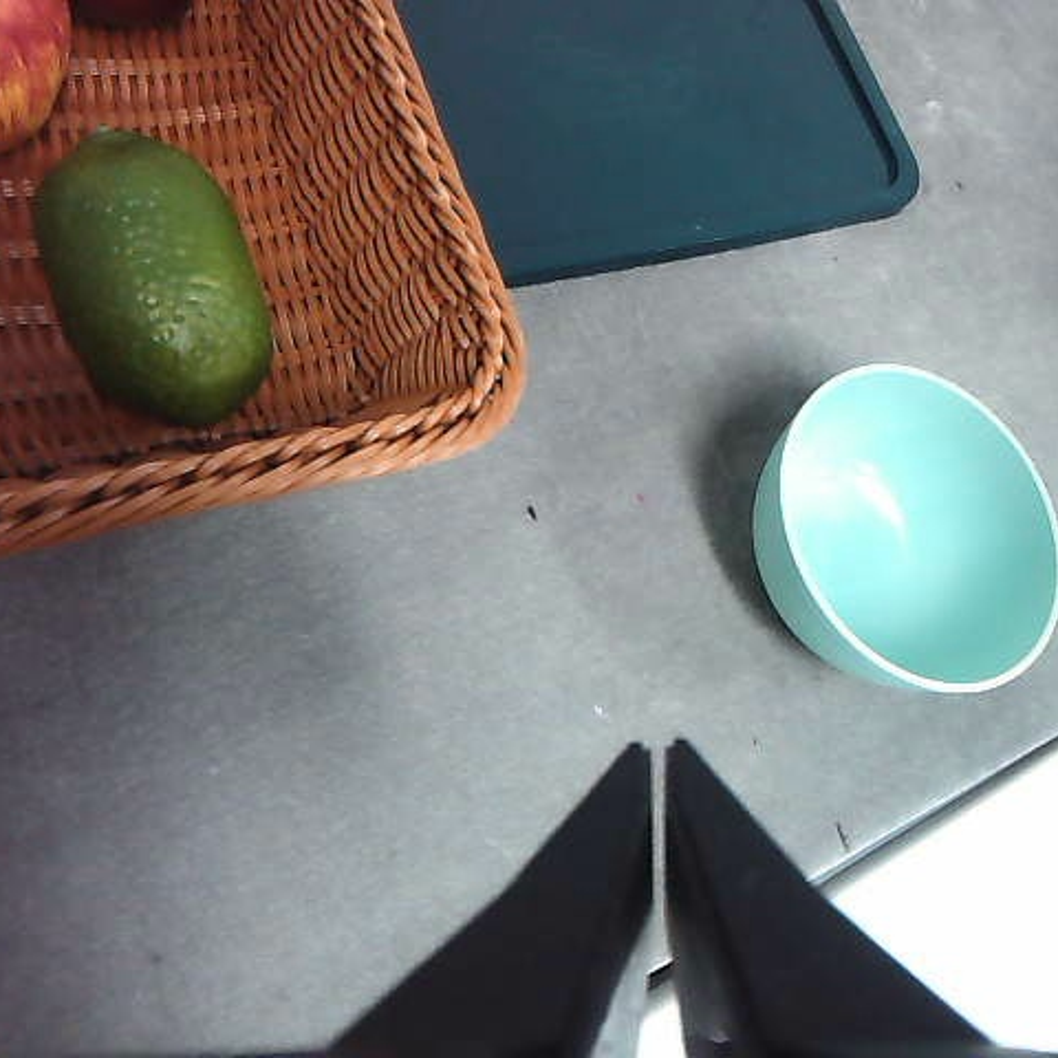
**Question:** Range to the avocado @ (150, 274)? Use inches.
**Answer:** 10 inches.

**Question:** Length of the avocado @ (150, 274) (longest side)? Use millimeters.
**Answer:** 82 millimeters.

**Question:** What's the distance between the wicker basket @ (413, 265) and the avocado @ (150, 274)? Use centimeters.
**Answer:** 8 centimeters.

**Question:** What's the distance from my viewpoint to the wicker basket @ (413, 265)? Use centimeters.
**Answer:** 31 centimeters.

